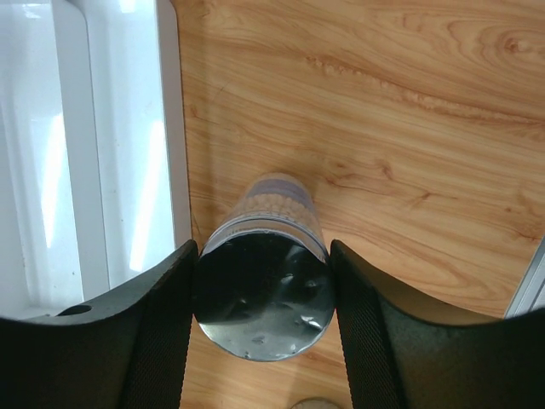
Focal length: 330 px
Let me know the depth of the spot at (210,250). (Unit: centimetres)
11.9 centimetres
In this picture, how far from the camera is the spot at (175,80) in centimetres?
24.7 centimetres
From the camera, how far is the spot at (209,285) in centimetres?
12.1 centimetres
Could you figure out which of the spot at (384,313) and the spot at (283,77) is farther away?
the spot at (283,77)
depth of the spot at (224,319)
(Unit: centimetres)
12.3 centimetres
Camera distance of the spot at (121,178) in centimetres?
27.8 centimetres
